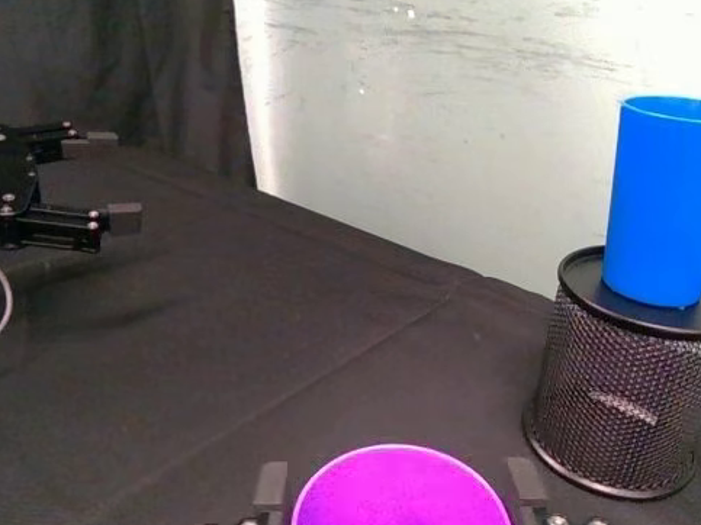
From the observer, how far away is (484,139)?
2.544ft

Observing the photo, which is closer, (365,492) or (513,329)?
(365,492)

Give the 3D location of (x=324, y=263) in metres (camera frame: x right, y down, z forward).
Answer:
(-0.022, 0.001, 0.496)

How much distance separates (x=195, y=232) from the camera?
1.801 ft

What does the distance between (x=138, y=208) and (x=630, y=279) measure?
0.264 meters

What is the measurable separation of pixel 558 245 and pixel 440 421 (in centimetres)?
50.0

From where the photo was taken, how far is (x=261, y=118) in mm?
1064

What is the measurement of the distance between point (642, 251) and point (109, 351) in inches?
12.33

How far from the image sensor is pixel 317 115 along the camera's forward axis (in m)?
0.978

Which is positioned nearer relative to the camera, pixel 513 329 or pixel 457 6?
pixel 513 329

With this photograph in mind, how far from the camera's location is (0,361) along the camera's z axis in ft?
1.164

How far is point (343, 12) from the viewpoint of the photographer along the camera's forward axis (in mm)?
870

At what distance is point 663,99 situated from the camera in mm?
258

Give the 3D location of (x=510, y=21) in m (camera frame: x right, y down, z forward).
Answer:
(0.193, -0.292, 0.702)

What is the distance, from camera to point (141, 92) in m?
0.894

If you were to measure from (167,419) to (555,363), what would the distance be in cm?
20.7

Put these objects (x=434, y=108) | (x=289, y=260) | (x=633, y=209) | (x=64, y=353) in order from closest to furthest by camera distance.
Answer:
(x=633, y=209) → (x=64, y=353) → (x=289, y=260) → (x=434, y=108)

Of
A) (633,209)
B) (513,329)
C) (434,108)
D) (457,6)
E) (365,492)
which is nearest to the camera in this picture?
(365,492)

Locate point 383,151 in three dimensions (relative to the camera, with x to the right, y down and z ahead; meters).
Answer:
(0.052, -0.172, 0.903)

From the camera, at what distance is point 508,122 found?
74.4 centimetres

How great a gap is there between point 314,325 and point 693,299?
0.781ft

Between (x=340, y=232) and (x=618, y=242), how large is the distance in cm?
33.5

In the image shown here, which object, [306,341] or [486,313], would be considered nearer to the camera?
[306,341]
